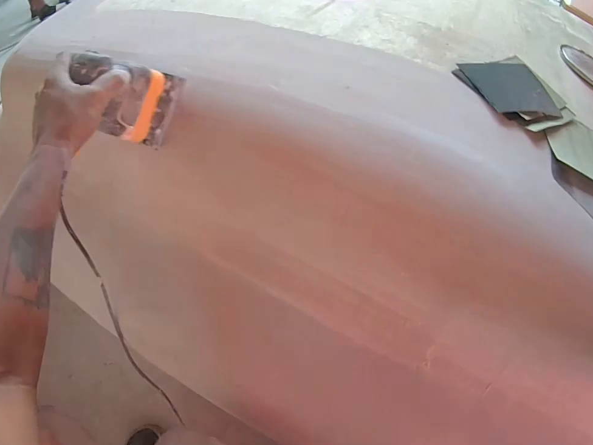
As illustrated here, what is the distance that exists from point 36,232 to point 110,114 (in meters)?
0.177

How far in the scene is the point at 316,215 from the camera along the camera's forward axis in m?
0.421

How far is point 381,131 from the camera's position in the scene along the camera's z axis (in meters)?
0.382

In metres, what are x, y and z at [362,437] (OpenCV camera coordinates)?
(0.098, 0.283, 0.436)

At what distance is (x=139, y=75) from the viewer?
1.257 ft

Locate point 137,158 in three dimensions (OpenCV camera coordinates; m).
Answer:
(-0.225, -0.096, 0.498)

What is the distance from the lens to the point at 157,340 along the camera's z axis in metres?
0.514

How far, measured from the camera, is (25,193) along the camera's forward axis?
265mm

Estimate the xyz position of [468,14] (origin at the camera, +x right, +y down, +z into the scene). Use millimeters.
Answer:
(339, -395, 576)

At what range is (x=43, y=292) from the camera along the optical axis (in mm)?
263

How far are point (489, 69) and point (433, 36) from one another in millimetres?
108

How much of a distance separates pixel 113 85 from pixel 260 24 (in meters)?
0.285

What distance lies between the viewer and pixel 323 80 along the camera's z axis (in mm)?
428

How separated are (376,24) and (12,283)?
58.4 centimetres

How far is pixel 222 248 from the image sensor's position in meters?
0.471

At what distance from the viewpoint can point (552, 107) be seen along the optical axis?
1.383ft

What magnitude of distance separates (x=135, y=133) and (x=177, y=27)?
0.768 ft

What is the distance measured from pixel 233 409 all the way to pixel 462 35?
692 millimetres
